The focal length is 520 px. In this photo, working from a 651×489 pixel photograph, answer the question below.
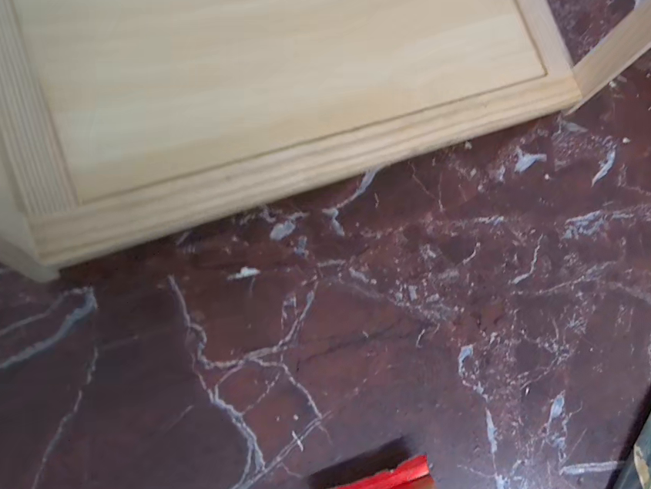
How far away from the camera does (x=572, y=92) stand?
29.9cm

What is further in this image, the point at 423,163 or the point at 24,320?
the point at 423,163

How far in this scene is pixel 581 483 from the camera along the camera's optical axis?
0.268 metres

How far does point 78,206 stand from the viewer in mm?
241

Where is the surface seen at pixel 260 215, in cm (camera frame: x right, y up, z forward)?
(-3.0, 1.4, 27.7)

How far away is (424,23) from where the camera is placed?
0.296 meters

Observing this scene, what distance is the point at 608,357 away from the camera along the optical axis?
0.947ft

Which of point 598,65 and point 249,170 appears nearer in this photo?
point 249,170

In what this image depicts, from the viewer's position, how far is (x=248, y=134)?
0.862 feet

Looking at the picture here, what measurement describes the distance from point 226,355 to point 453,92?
178mm

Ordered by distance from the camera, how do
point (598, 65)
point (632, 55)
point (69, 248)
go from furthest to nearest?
point (598, 65) → point (632, 55) → point (69, 248)

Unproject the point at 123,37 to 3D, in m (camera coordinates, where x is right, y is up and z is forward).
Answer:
(-0.088, 0.089, 0.265)

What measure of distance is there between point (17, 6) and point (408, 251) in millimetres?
203

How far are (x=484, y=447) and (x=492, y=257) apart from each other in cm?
10.0

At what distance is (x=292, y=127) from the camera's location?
267mm

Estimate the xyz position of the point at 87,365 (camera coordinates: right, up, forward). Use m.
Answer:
(-0.098, -0.049, 0.251)

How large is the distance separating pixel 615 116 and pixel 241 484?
1.036ft

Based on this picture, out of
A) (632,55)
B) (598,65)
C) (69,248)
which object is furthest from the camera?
(598,65)

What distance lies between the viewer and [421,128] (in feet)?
0.904

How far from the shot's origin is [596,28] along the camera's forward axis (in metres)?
0.347

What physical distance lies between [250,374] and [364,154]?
4.52 inches

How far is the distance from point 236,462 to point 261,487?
1.6cm
